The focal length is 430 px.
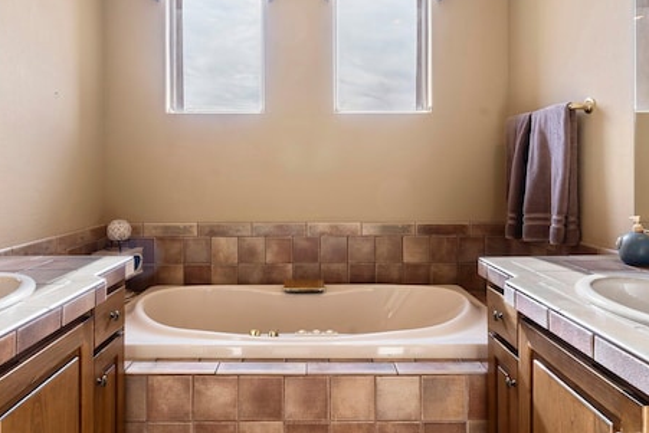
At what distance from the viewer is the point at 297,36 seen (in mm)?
2419

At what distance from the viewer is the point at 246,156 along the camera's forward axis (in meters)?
2.47

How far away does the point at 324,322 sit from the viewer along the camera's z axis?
241cm

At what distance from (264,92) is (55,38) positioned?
3.48ft

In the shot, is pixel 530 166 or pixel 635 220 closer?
pixel 635 220

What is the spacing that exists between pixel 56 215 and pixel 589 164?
2398 millimetres

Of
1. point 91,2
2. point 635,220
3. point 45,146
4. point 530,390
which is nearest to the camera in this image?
point 530,390

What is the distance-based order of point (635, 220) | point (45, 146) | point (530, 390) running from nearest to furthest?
point (530, 390) → point (635, 220) → point (45, 146)

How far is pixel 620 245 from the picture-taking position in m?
1.47

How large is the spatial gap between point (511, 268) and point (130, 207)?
80.3 inches

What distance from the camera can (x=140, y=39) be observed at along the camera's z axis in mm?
2405

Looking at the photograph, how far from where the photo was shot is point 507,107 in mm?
2518

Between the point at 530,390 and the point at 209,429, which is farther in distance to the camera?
the point at 209,429

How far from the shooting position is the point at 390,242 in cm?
254

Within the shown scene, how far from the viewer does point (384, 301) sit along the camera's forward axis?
2443 millimetres

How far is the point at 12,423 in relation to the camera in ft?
2.94

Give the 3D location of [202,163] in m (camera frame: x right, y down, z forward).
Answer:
(-0.72, -0.31, 2.47)

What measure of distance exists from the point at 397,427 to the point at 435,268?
116 cm

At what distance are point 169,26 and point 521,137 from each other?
6.75 feet

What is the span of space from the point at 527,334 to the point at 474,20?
1.94 metres

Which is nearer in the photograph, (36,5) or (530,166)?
(36,5)

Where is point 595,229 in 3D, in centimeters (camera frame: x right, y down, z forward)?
(113, 5, 186)

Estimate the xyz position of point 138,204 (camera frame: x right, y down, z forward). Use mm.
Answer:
(-1092, -72, 2479)
